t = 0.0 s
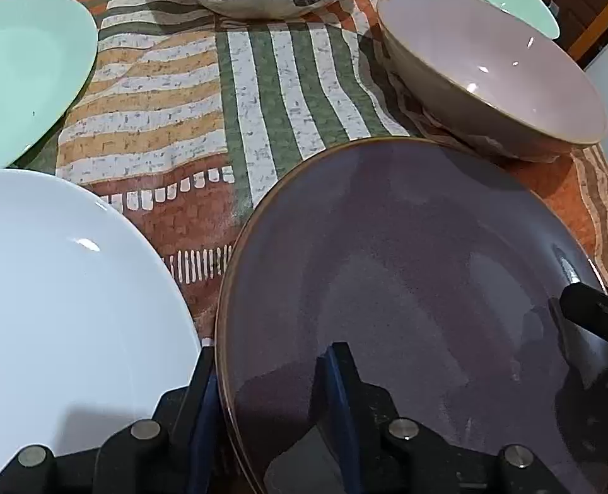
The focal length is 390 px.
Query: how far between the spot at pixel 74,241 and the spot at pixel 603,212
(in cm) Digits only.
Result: 30
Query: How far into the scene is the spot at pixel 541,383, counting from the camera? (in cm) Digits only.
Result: 14
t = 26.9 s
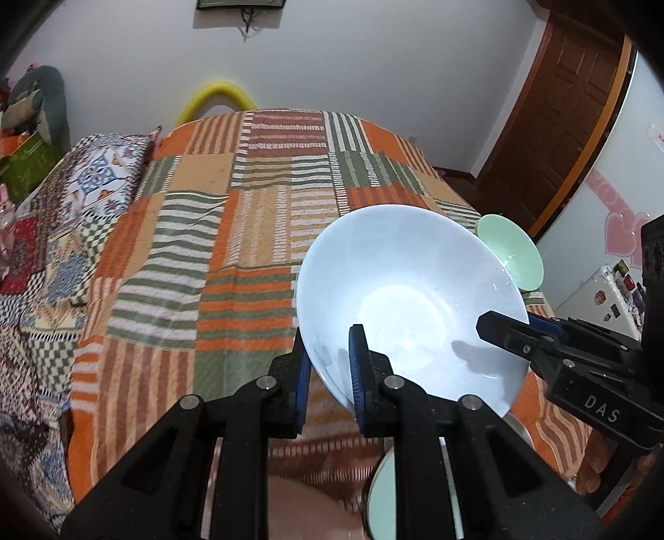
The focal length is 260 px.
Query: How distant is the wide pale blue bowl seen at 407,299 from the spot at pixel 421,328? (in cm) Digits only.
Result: 2
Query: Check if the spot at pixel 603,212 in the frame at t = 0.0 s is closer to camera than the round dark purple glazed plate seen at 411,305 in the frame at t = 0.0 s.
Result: no
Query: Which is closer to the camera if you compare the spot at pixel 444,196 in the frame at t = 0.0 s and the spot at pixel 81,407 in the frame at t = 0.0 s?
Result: spot at pixel 81,407 in the frame at t = 0.0 s
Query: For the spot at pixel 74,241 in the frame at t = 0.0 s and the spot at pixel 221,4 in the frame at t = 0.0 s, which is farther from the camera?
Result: spot at pixel 221,4 in the frame at t = 0.0 s
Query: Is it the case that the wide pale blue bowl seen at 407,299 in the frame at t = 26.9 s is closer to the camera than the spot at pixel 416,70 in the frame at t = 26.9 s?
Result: yes
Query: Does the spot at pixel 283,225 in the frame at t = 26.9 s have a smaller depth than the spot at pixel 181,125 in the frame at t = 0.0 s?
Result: no
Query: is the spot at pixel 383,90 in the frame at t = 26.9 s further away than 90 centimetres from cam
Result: yes
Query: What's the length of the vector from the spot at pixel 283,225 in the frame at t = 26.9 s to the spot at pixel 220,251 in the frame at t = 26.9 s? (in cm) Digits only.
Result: 10
